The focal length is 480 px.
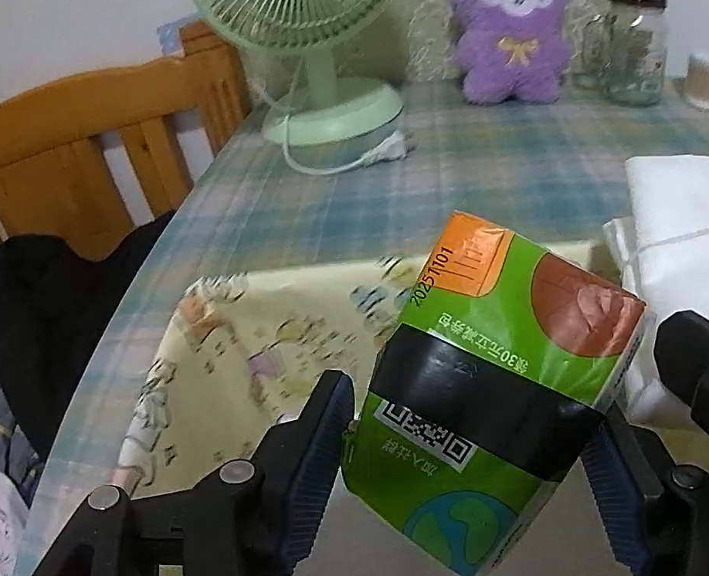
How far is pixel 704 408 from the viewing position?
69 millimetres

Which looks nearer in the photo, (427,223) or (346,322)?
(346,322)

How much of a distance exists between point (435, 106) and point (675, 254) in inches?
18.62

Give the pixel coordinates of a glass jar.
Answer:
(639, 47)

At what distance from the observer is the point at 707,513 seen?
53 millimetres

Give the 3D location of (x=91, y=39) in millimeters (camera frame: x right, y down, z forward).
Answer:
(-439, -368, 593)

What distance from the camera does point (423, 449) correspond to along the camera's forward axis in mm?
97

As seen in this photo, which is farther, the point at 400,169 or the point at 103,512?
the point at 400,169

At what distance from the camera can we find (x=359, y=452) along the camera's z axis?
10.3cm

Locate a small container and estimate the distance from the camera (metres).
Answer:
(708, 80), 0.421 metres

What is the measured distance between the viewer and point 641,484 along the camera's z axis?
65 millimetres

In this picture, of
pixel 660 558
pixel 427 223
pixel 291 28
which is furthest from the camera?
pixel 291 28

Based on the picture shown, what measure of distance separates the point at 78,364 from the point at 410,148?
21.88 inches

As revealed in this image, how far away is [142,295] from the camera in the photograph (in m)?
0.360

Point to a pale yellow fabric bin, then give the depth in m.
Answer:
(238,359), 0.203 m

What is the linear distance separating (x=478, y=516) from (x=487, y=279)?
53 mm

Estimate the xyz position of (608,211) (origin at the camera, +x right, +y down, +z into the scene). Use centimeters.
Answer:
(19.7, -6.0, 33.0)

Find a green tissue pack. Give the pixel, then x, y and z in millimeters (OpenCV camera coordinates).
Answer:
[493,398], at (28, 23, 94)

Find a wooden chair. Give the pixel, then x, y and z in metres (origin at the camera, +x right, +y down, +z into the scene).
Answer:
(66, 158), at (-0.527, -0.212, 0.716)

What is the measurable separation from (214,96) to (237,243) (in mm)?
336

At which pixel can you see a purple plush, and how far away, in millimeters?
[516, 20], 448 millimeters

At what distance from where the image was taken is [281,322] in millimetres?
194

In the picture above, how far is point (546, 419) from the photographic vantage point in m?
0.089
